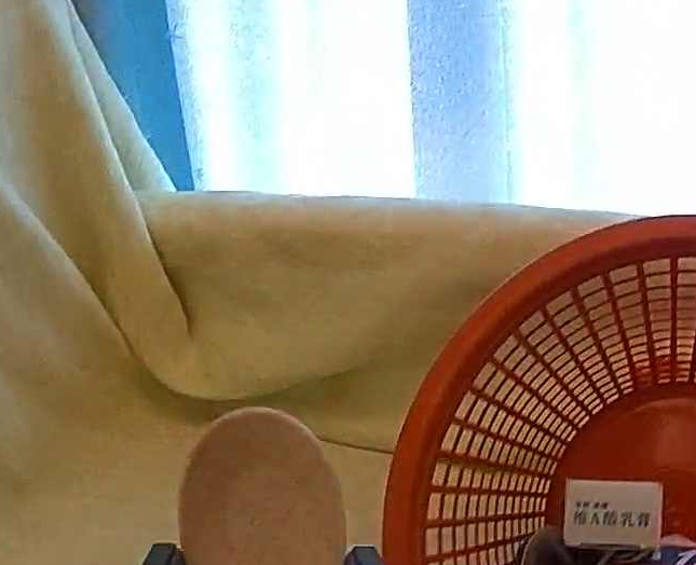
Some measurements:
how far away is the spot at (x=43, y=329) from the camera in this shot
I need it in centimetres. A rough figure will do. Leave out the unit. 50
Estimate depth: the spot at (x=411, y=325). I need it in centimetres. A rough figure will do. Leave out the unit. 52
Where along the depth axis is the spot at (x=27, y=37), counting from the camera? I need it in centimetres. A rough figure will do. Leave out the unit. 47
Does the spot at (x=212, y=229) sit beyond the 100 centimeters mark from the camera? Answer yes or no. no
